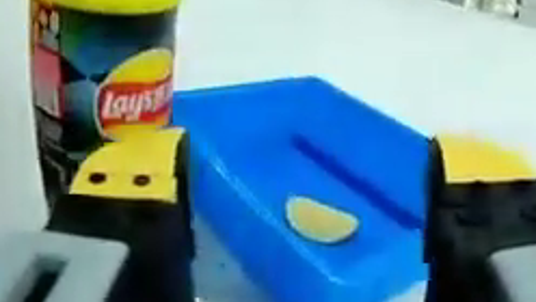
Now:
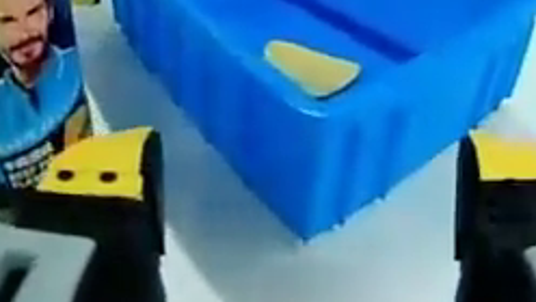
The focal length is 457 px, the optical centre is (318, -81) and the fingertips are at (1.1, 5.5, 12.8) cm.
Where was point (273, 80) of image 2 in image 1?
[291, 237]
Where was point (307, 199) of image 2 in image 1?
out of view
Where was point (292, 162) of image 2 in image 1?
[306, 293]
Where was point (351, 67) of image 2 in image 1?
[351, 221]
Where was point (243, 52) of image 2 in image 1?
[265, 210]
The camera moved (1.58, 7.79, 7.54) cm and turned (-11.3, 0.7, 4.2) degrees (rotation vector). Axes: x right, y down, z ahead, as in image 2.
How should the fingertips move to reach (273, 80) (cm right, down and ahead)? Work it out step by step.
Match in image 1: (291, 237)
Lens distortion: too large to triangulate
Estimated depth ≈ 13.6 cm
Right of the camera ≈ -1.4 cm
Down from the camera ≈ 5.1 cm
From the fingertips = (right, down, depth) - fingertips = (-1.4, 5.1, 13.6) - (1.1, 5.5, 12.8) = (-2.5, -0.4, 0.8) cm
Between the fingers? maybe
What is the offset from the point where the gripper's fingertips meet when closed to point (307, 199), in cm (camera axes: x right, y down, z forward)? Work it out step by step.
Match in image 1: out of view, so can't triangulate
Estimated depth ≈ 13.3 cm
Right of the camera ≈ -0.4 cm
Down from the camera ≈ 9.5 cm
From the fingertips = (right, down, depth) - fingertips = (-0.4, 9.5, 13.3) - (1.1, 5.5, 12.8) = (-1.5, 4.0, 0.5) cm
Between the fingers? no
